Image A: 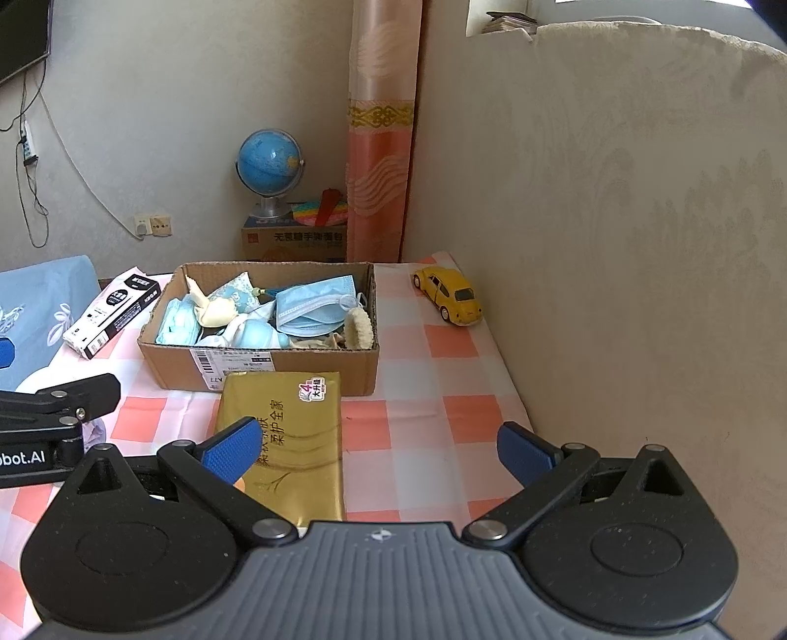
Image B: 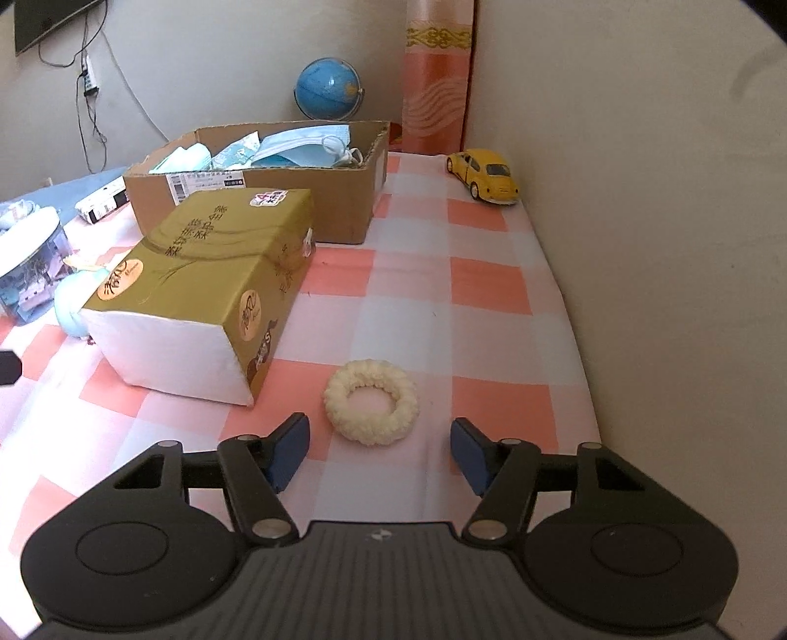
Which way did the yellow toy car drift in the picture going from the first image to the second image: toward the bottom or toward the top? toward the top
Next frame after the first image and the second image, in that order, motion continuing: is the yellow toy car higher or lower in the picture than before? higher
